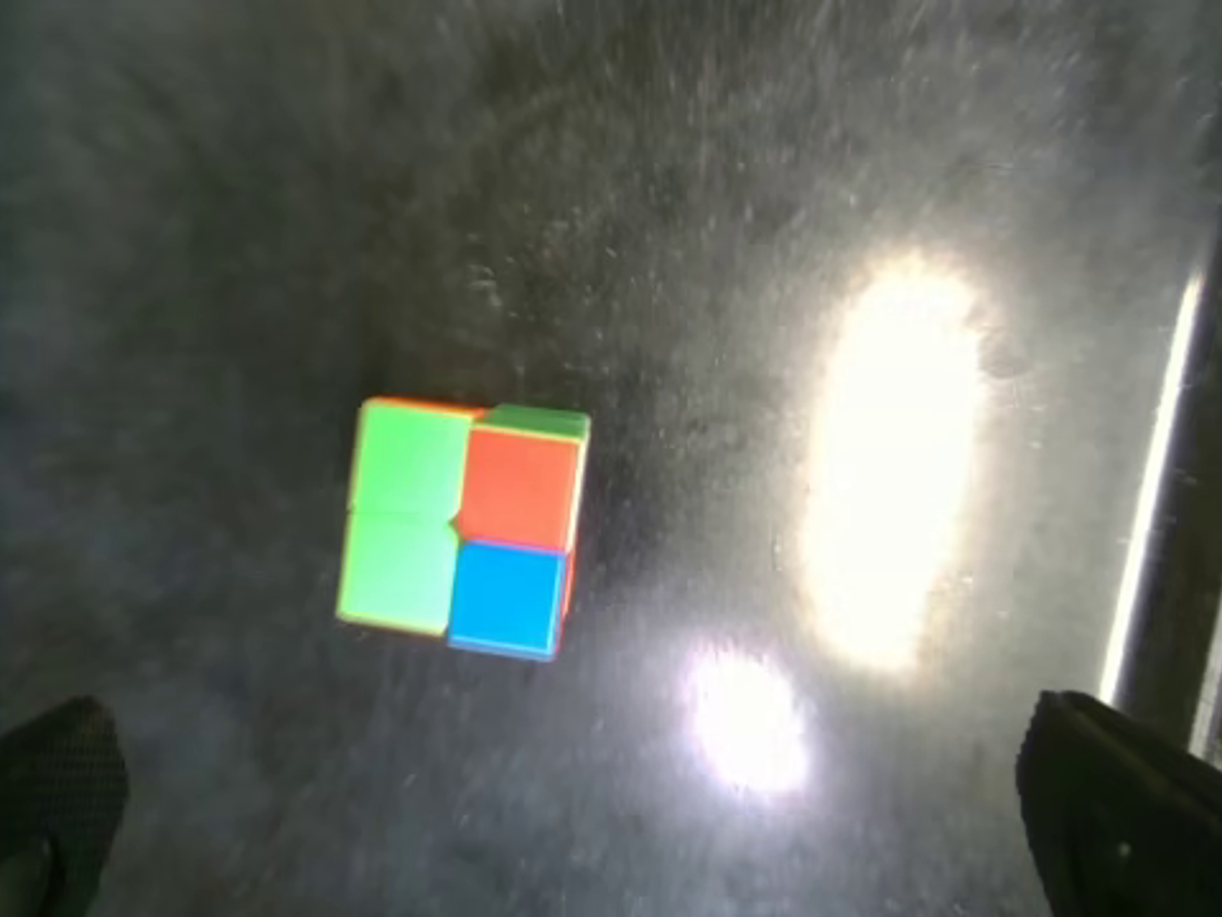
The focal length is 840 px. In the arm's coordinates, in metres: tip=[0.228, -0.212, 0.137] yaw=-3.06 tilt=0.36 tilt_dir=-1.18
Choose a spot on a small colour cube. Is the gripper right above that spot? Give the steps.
Small colour cube: at (469, 531)
Where the gripper would land: (572, 544)
Offset right in the image ≈ -0.023 m
Offset up in the image ≈ 0.003 m
Image right, in the arm's axes = (cos(yaw), sin(yaw)) = (cos(-3.06), sin(-3.06)) = (-0.997, -0.082)
Image up, in the arm's axes = (-sin(yaw), cos(yaw)) = (0.082, -0.997)
Move = offset right × image right + offset up × image up = -0.023 × (-0.997, -0.082) + 0.003 × (0.082, -0.997) = (0.023, -0.001) m
Target = tip + move = (0.228, -0.212) + (0.023, -0.001) = (0.251, -0.213) m
Distance to move = √(0.023² + (-0.001)²) = 0.023 m
Lined up (within 0.02 m)? 0.023 ≥ 0.02, so no
